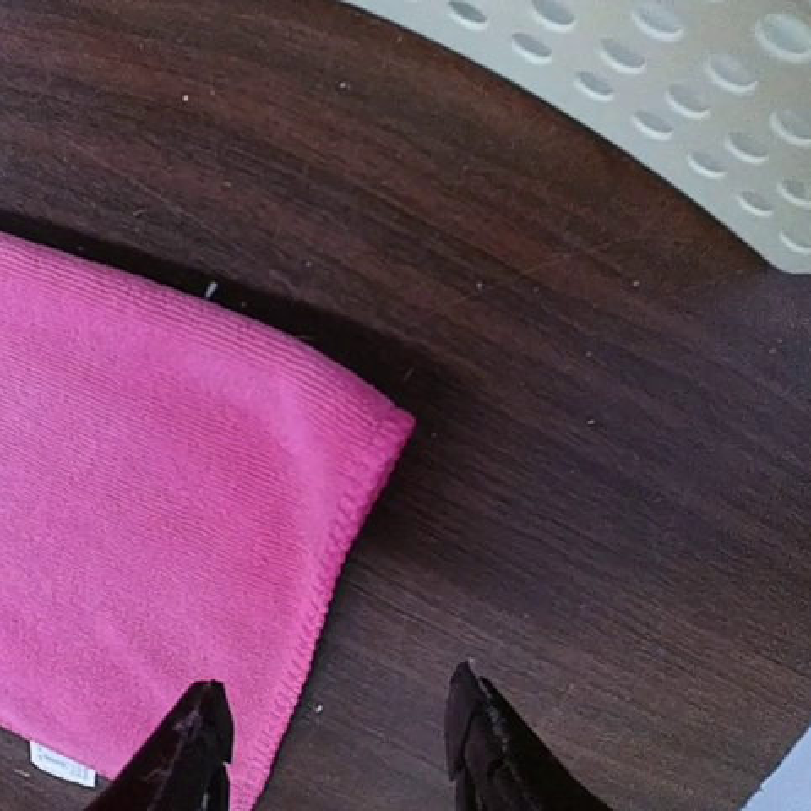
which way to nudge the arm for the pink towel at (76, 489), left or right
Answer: left
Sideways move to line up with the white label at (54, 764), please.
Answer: 94 millimeters left
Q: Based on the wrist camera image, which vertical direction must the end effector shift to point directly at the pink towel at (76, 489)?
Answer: up
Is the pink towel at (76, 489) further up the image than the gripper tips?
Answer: yes
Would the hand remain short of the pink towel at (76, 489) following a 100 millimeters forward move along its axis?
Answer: no
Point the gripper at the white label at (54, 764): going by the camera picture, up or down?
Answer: down
